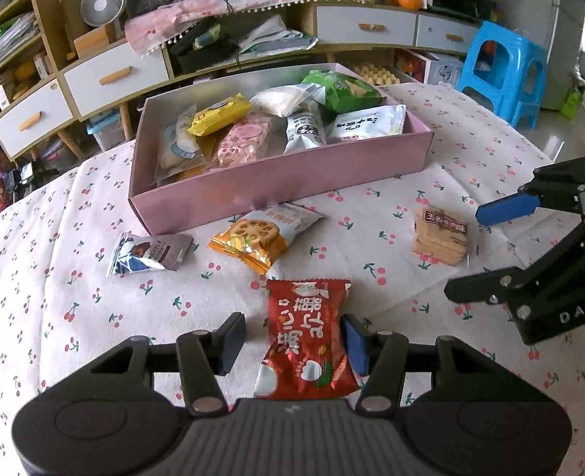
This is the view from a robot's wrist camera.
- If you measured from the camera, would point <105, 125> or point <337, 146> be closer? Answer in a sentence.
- Point <337, 146> is closer to the camera.
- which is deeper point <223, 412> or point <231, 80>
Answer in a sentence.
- That's point <231, 80>.
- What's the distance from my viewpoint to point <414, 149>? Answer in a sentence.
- It's roughly 196 mm from the lens.
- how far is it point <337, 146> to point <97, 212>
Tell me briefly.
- About 199 mm apart.
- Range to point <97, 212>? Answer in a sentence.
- I'd say 203 mm.
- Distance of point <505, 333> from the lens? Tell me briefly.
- Roughly 128 mm from the viewpoint.
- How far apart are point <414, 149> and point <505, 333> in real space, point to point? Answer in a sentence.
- I get 144 mm.
